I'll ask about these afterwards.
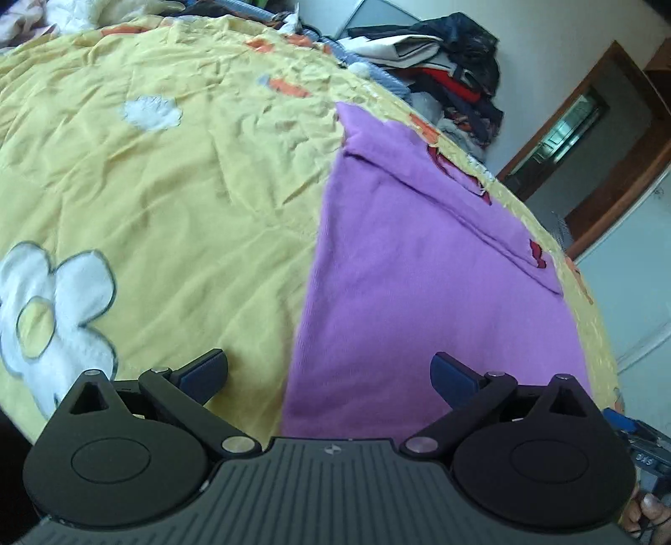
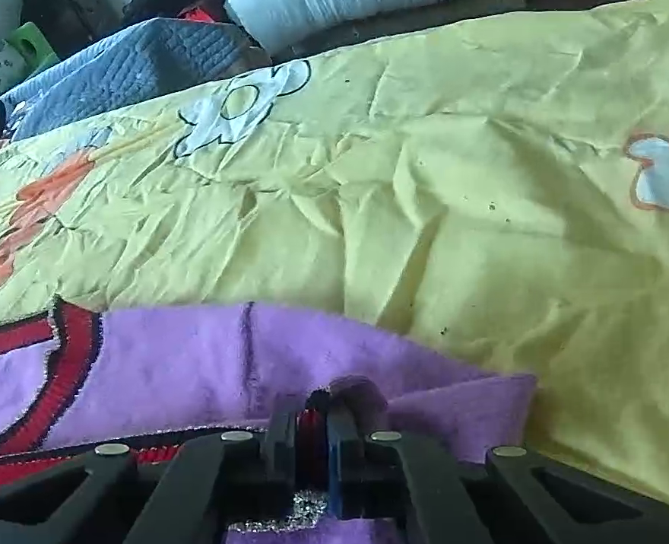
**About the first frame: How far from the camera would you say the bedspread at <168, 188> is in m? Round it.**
about 0.18 m

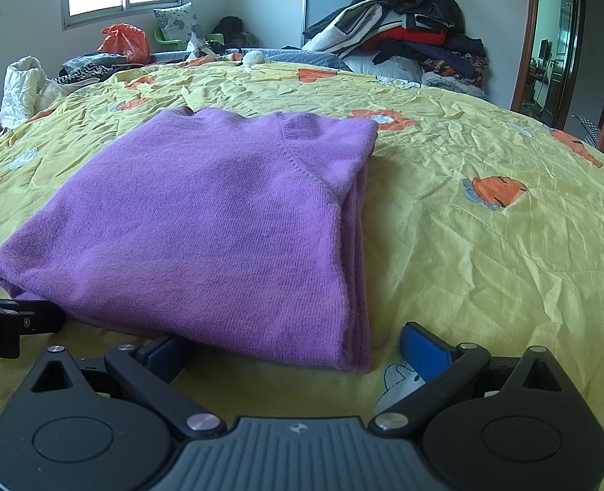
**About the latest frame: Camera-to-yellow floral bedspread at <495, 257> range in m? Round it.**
about 0.19 m

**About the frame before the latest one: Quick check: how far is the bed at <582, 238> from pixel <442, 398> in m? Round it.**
about 0.07 m

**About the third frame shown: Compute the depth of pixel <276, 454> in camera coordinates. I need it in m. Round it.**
about 0.05 m

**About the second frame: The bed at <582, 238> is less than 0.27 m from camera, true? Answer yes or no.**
yes

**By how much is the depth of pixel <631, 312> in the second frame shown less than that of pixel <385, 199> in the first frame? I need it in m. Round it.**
0.17 m

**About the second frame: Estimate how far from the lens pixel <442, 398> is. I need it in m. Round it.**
about 0.15 m

